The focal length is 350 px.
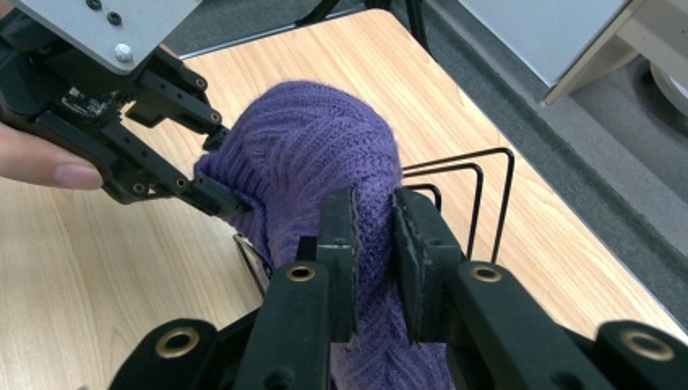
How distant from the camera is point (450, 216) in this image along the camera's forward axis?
0.38m

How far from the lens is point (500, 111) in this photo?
1311mm

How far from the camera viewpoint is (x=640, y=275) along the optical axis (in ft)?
3.48

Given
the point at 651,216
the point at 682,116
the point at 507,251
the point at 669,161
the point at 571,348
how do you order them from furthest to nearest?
the point at 682,116, the point at 669,161, the point at 651,216, the point at 507,251, the point at 571,348

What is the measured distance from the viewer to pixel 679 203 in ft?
3.93

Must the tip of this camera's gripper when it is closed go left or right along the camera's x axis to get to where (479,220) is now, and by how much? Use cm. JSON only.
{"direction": "right", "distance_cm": 14.2}

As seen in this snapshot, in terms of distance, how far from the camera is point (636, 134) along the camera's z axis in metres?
1.33

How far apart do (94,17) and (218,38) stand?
4.481 ft

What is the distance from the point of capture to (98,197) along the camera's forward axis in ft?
1.11

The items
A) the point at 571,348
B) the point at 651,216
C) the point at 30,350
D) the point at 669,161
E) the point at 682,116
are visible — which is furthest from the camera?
the point at 682,116

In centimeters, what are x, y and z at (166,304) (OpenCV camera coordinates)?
(-15.3, 9.4, 30.4)

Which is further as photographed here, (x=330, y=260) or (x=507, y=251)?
(x=507, y=251)

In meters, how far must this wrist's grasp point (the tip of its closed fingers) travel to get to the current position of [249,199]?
0.12

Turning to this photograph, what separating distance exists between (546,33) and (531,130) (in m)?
0.34

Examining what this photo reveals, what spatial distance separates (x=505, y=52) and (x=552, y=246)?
1.25m

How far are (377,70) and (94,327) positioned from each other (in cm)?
41.8

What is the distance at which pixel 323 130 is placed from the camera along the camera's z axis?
0.14 m

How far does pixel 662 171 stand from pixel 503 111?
0.60 meters

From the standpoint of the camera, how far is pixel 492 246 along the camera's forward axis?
14.74 inches

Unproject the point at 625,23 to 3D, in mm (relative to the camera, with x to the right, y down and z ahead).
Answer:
(849, -517, 1049)

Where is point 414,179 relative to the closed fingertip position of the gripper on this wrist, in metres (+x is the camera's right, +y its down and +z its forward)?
(0.073, -0.027, 0.290)

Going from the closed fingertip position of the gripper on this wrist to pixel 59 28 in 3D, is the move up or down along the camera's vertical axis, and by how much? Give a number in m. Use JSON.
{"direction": "up", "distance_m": 0.064}

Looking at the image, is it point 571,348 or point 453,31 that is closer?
point 571,348

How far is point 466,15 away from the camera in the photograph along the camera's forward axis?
1.47 meters

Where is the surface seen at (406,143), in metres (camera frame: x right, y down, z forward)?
(0.077, -0.062, 0.423)

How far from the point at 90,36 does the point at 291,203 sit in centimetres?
9.7

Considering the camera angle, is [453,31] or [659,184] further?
[453,31]
